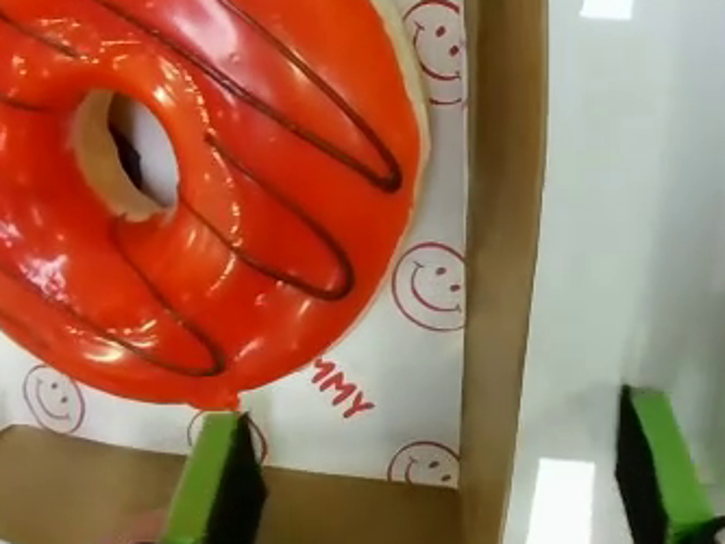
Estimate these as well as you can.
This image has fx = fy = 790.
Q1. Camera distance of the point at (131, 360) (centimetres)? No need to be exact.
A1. ~13 centimetres

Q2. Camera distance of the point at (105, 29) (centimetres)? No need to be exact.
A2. ~10 centimetres

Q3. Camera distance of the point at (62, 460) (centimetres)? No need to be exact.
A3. ~18 centimetres

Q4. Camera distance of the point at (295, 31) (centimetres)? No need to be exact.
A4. ~10 centimetres

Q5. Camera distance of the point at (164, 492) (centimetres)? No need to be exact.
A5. ~17 centimetres

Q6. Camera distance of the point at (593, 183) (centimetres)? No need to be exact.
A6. ~13 centimetres

